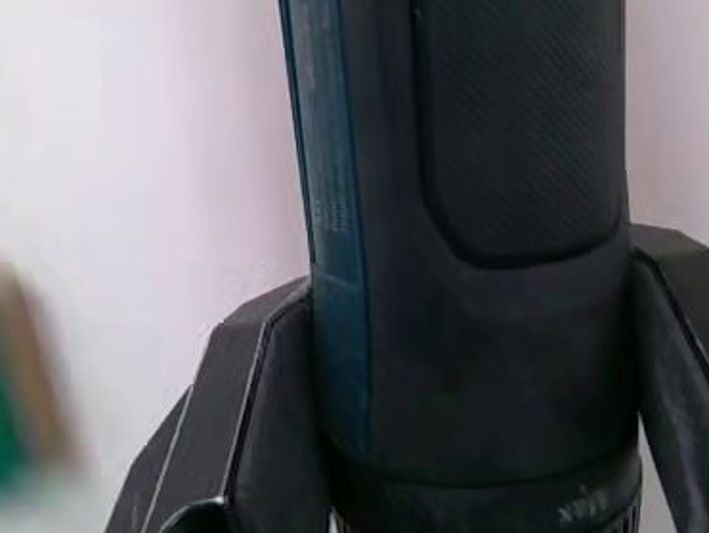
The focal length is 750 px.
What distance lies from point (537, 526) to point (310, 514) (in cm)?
2.4

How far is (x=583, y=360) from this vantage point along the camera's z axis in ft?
0.25

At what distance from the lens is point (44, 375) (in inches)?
6.22

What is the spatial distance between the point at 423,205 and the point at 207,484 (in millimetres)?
31

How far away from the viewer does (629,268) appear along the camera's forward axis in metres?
0.08

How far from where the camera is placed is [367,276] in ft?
0.24

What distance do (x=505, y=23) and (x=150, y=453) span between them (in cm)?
5.0

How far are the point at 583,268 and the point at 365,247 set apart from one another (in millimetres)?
22

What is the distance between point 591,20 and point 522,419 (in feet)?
0.13

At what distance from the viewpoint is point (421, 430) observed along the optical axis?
3.00 inches

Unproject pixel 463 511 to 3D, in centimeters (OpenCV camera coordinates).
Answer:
(1.1, 2.5, 7.8)

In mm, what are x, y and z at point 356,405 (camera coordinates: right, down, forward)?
(0, 14, 79)

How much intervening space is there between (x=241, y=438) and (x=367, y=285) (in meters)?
0.02

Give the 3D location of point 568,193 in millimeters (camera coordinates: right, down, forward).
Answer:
(21, -7, 72)

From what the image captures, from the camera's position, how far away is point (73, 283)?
5.98 inches

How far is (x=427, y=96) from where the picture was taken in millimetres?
68

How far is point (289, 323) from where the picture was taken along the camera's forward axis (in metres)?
0.08

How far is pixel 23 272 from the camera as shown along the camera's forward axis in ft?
0.50
